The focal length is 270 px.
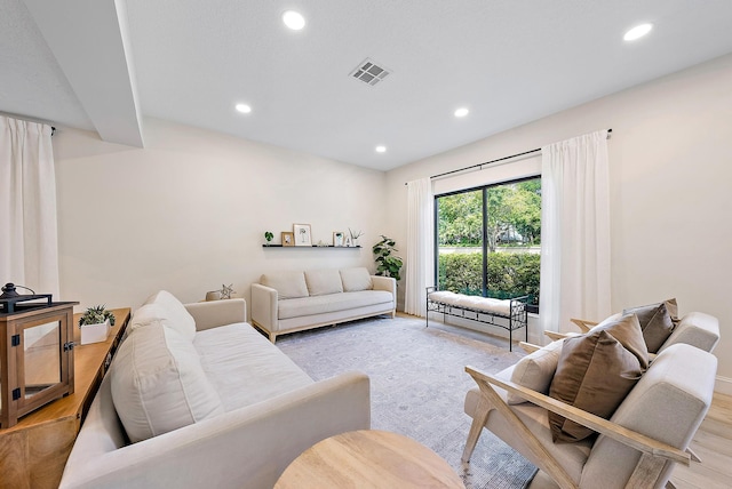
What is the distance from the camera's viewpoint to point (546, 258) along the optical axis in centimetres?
312

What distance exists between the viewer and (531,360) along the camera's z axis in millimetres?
1253

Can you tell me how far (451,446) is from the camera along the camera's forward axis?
5.24 ft

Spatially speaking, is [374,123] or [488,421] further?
[374,123]

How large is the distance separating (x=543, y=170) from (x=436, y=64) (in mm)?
1863

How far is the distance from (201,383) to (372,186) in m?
4.61

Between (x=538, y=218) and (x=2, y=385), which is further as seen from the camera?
(x=538, y=218)

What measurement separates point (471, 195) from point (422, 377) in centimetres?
287

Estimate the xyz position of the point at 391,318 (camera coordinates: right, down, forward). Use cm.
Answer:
(44, 125, 453)

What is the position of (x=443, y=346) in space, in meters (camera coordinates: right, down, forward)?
(0.92, 1.22, 3.18)

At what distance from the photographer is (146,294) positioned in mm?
3166

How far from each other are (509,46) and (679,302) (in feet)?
8.68

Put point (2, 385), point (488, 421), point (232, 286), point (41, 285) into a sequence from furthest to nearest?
point (232, 286) > point (41, 285) > point (488, 421) > point (2, 385)

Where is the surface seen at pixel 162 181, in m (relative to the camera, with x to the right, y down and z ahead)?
(-2.48, -0.78, 3.26)

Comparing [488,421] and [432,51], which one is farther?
[432,51]

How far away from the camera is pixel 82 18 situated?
135 centimetres

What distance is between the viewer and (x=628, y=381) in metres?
1.01

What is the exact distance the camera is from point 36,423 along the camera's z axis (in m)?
0.79

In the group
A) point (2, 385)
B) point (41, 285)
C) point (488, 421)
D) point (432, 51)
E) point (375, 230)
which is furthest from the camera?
point (375, 230)

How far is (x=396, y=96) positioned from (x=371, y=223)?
273 cm

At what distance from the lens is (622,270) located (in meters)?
2.64

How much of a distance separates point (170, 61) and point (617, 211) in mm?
4326

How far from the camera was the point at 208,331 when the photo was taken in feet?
7.75
